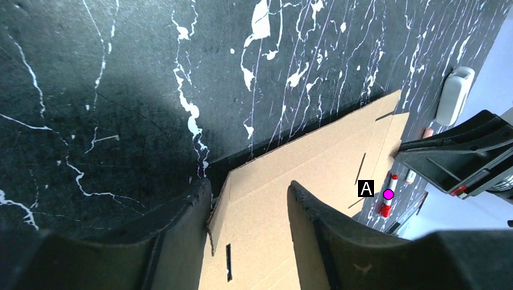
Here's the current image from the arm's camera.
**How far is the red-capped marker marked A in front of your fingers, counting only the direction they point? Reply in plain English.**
For the fingertips to be even with the red-capped marker marked A, the arm must advance 5.9 inches.

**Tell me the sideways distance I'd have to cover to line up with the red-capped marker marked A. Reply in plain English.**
Measured sideways from the fingers, the position of the red-capped marker marked A is 9.7 inches right.

